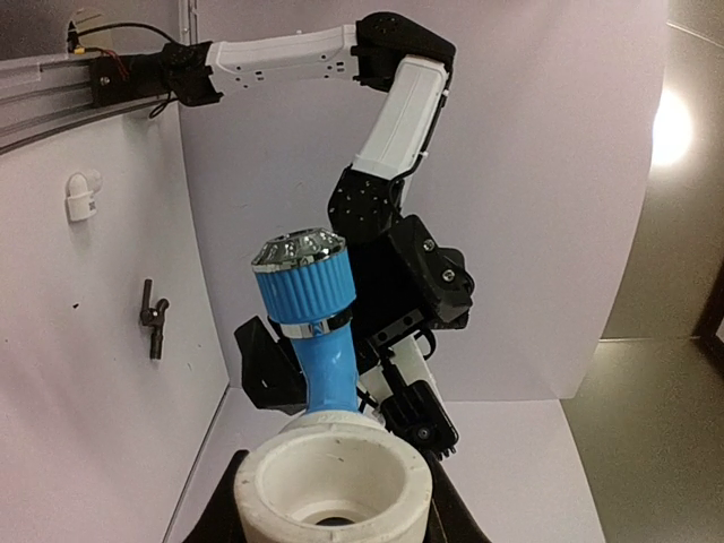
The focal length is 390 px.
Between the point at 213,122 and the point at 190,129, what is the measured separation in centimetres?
5.1

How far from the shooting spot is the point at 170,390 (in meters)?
0.67

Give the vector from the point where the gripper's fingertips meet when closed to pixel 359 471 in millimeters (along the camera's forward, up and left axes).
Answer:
(-23, 12, 1)

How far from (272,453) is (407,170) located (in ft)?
1.08

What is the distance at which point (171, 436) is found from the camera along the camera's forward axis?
0.66 m

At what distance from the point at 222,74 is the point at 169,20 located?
0.891ft

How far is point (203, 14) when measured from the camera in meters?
0.58

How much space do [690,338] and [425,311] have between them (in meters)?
1.82

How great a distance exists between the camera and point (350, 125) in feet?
2.20

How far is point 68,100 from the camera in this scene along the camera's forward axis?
36.0cm

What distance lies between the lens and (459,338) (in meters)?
0.88

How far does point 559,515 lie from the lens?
0.67 metres

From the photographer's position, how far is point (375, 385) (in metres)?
0.24

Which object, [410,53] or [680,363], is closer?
[410,53]

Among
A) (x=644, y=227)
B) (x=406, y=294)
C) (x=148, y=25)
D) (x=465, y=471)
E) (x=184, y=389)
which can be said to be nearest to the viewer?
(x=406, y=294)

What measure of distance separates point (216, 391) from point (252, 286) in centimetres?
29.6

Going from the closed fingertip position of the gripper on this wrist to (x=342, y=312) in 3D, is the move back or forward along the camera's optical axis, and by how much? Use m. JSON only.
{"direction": "forward", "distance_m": 0.048}

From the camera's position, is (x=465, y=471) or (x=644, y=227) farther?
(x=644, y=227)

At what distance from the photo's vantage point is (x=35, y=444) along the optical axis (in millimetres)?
322

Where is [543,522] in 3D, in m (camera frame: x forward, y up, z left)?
(0.662, -0.545, -0.415)

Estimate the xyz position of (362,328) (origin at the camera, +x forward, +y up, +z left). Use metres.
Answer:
(0.241, -0.035, -0.006)

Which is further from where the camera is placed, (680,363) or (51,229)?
(680,363)

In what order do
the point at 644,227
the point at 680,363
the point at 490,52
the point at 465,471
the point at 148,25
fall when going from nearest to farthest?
the point at 148,25 < the point at 490,52 < the point at 465,471 < the point at 644,227 < the point at 680,363

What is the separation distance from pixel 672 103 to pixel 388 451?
1.40 m

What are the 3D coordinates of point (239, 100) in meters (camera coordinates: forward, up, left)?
(0.655, 0.320, 0.212)

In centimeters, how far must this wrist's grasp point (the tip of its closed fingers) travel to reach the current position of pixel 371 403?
14.8

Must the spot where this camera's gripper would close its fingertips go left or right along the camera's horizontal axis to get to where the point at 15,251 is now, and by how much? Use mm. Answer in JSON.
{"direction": "left", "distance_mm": 371}
